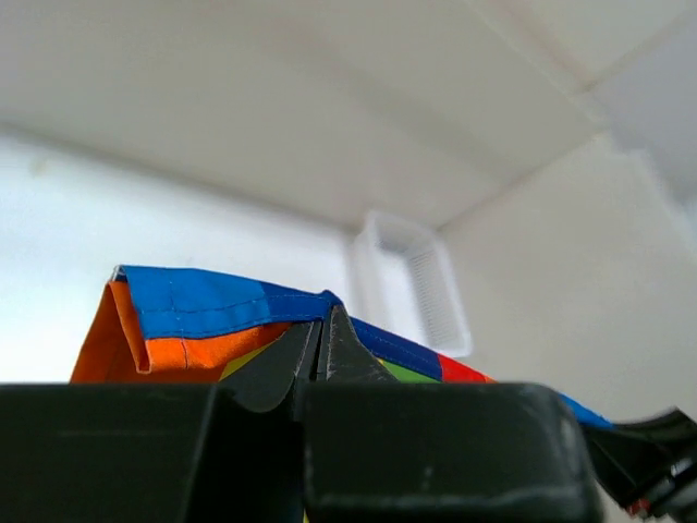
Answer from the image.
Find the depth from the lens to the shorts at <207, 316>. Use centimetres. I'd estimate 11.7 cm.
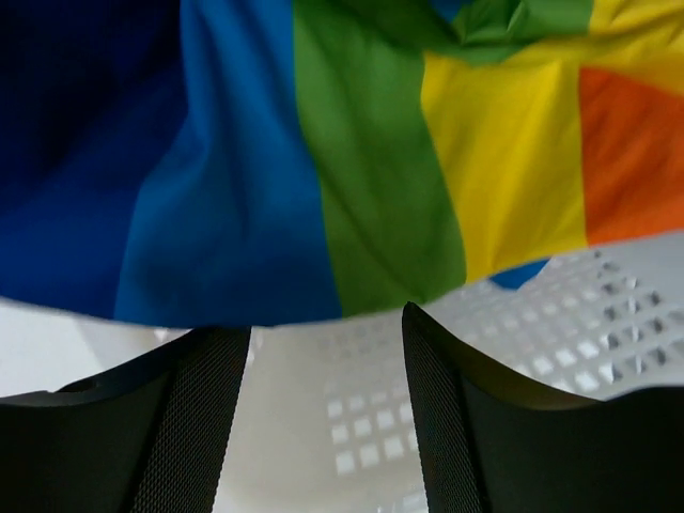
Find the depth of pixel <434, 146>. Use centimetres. I'd estimate 17.9 cm.
